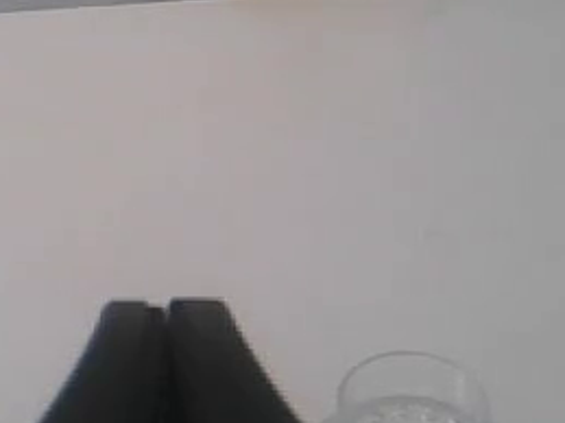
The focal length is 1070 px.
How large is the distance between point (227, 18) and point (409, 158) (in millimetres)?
193

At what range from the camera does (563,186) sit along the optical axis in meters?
0.502

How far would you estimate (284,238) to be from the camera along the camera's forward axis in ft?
1.553

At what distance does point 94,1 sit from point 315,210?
296 millimetres

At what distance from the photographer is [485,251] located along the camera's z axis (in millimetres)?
464

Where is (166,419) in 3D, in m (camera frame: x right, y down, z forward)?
(-0.010, 0.018, 0.098)

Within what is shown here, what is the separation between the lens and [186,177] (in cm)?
51.4

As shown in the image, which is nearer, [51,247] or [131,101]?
[51,247]

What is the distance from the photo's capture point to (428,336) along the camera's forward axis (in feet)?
1.384

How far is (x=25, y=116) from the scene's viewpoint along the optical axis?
0.568m

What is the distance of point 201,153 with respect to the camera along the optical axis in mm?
532

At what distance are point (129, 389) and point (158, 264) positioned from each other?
36.6 cm

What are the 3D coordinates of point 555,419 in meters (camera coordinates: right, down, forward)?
(0.089, 0.068, 0.388)

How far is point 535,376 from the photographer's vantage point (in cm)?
40.4

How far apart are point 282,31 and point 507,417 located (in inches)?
12.64

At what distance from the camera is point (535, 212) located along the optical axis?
0.487 m

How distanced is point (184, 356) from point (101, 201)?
1.325 feet

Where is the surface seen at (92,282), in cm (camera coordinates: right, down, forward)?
(-7.9, 3.0, 45.0)

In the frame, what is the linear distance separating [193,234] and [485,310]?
0.413ft
